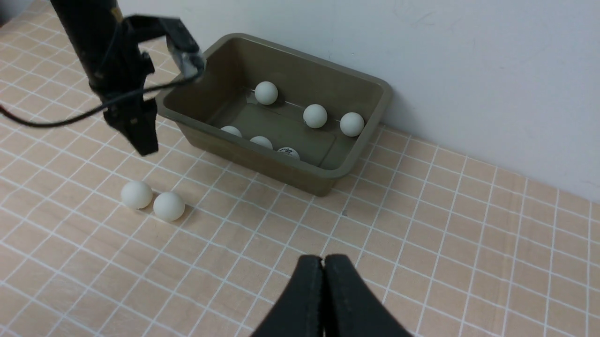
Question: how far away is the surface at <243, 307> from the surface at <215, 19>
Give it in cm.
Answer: 50.7

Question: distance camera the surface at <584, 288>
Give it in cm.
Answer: 55.9

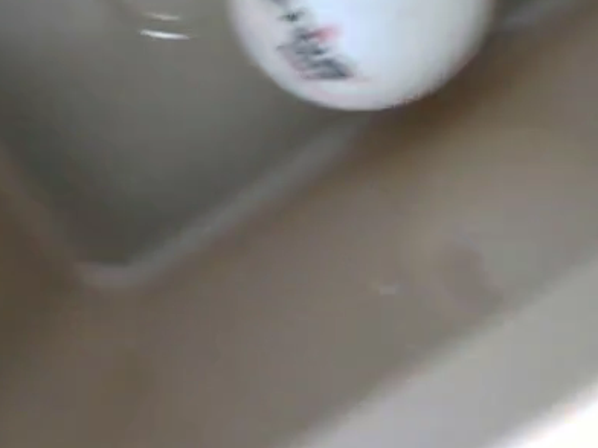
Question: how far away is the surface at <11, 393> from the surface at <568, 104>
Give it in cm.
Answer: 9.0

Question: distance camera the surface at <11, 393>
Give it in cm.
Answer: 20.2

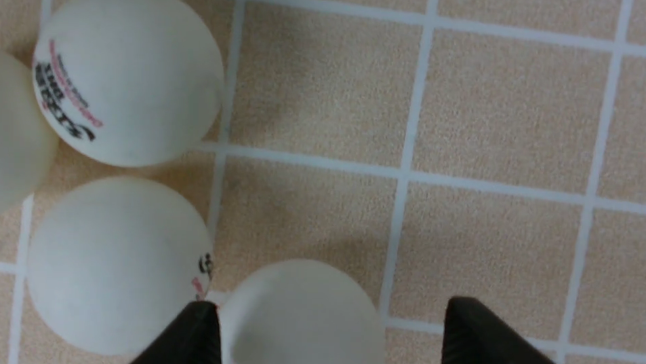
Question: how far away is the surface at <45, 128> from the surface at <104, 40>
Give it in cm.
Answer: 3.0

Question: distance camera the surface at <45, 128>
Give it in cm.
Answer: 13.5

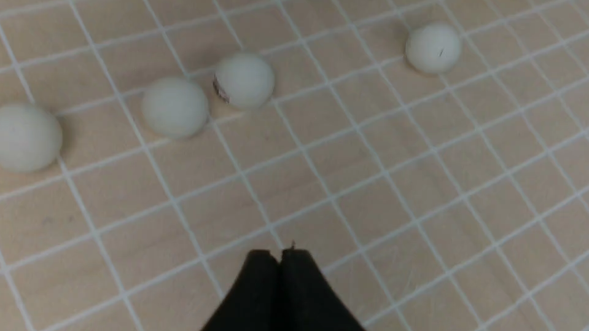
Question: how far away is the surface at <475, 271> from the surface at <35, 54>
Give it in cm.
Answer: 31.3

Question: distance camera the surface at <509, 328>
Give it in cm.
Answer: 36.9

